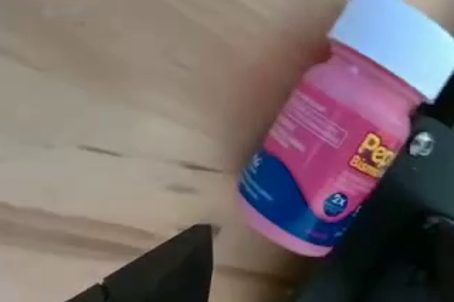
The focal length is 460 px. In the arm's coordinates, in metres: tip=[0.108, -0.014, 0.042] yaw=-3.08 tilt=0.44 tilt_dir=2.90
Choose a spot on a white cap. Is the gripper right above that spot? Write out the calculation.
White cap: pixel (383, 27)
Spot straight below the gripper: (273, 174)
Offset right in the image ≈ 0.033 m
Offset up in the image ≈ 0.041 m
Image right, in the arm's axes = (cos(yaw), sin(yaw)) = (cos(-3.08), sin(-3.08)) = (-0.998, -0.062)
Image up, in the arm's axes = (-sin(yaw), cos(yaw)) = (0.062, -0.998)
Move = offset right × image right + offset up × image up = 0.033 × (-0.998, -0.062) + 0.041 × (0.062, -0.998) = (-0.030, -0.043) m
Goal = tip + move = (0.108, -0.014) + (-0.030, -0.043) = (0.078, -0.057) m
Length of the move = √((-0.030)² + (-0.043)²) = 0.052 m
Lined up (within 0.02 m)? 0.052 ≥ 0.02, so no
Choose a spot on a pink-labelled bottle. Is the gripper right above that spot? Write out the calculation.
Pink-labelled bottle: pixel (336, 138)
Spot straight below the gripper: (273, 174)
Offset right in the image ≈ 0.017 m
Offset up in the image ≈ 0.012 m
Image right, in the arm's axes = (cos(yaw), sin(yaw)) = (cos(-3.08), sin(-3.08)) = (-0.998, -0.062)
Image up, in the arm's axes = (-sin(yaw), cos(yaw)) = (0.062, -0.998)
Move = offset right × image right + offset up × image up = 0.017 × (-0.998, -0.062) + 0.012 × (0.062, -0.998) = (-0.016, -0.013) m
Goal = tip + move = (0.108, -0.014) + (-0.016, -0.013) = (0.092, -0.027) m
Length of the move = √((-0.016)² + (-0.013)²) = 0.021 m
Lined up (within 0.02 m)? 0.021 ≥ 0.02, so no
